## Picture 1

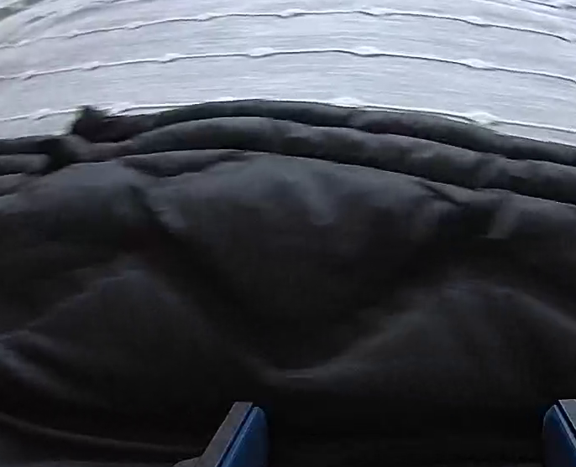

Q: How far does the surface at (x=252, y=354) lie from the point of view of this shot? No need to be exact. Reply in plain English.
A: The range from the camera to the surface at (x=252, y=354) is 127 millimeters.
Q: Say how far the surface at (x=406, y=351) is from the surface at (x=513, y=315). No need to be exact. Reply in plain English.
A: Straight-line distance, the surface at (x=406, y=351) to the surface at (x=513, y=315): 28 millimeters.
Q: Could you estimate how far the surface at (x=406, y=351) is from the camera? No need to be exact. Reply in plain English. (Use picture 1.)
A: Looking through the camera, the surface at (x=406, y=351) is about 118 millimeters away.
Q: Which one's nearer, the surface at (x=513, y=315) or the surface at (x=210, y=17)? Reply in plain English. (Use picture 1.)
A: The surface at (x=513, y=315) and the surface at (x=210, y=17) differ in depth, and the closer of them is the surface at (x=513, y=315).
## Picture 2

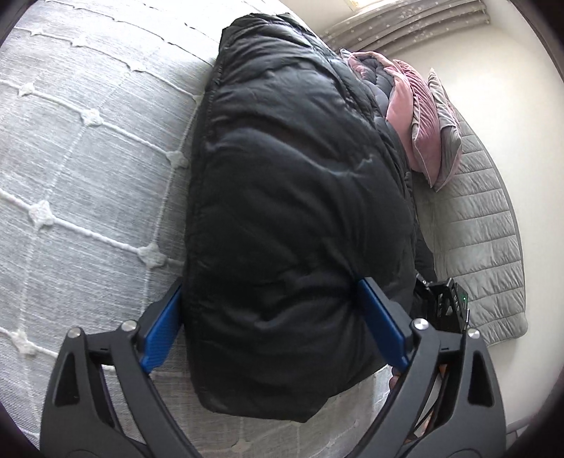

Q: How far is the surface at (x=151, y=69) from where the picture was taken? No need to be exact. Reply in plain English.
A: By my estimate, the surface at (x=151, y=69) is 128 millimeters from the camera.
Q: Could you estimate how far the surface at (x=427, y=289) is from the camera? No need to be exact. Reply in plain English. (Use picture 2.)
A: Seen from the camera, the surface at (x=427, y=289) lies at a depth of 230 millimeters.
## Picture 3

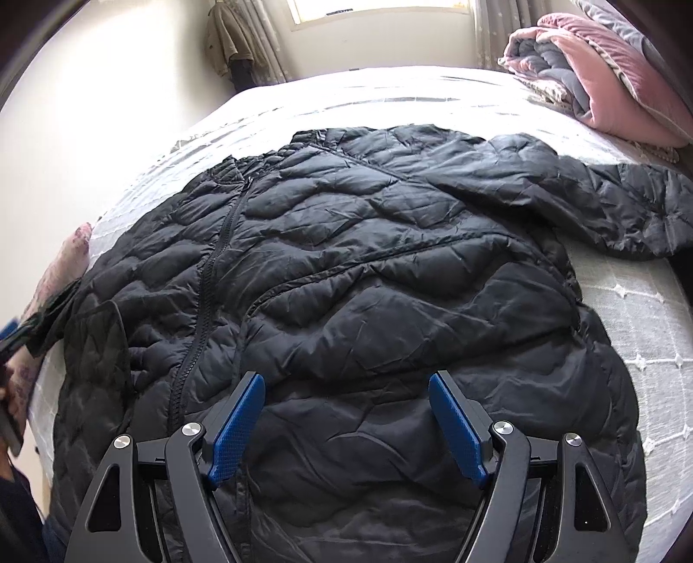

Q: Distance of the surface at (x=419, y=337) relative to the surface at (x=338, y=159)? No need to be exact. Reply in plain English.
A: In the real scene, the surface at (x=338, y=159) and the surface at (x=419, y=337) are separated by 262 millimeters, point to point.
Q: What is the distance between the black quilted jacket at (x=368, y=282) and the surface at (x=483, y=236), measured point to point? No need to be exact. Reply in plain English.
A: Between the black quilted jacket at (x=368, y=282) and the surface at (x=483, y=236), the distance is 83 millimeters.
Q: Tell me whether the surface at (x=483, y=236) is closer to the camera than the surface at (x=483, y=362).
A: No
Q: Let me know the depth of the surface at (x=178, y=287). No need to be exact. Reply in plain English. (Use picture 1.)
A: The estimated depth of the surface at (x=178, y=287) from the camera is 138 millimeters.
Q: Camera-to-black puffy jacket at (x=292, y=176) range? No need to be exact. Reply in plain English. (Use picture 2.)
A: Along the camera's viewing axis, the black puffy jacket at (x=292, y=176) is 87 millimeters out.
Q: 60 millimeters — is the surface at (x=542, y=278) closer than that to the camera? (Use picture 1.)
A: No
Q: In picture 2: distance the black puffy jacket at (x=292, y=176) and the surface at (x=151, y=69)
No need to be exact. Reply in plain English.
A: The straight-line distance between the black puffy jacket at (x=292, y=176) and the surface at (x=151, y=69) is 166 millimeters.
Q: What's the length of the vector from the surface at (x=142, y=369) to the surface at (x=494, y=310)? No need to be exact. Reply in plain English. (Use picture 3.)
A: The 3D distance between the surface at (x=142, y=369) and the surface at (x=494, y=310) comes to 271 millimeters.
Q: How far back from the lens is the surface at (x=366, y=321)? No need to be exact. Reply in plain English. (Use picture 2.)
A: The surface at (x=366, y=321) is at a depth of 93 millimeters.
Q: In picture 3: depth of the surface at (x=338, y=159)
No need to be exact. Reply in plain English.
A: Seen from the camera, the surface at (x=338, y=159) lies at a depth of 302 millimeters.
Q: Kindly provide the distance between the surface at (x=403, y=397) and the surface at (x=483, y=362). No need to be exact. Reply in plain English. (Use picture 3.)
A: The distance separating the surface at (x=403, y=397) and the surface at (x=483, y=362) is roughly 47 millimeters.
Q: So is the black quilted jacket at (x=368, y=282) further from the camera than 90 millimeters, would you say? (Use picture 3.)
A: Yes
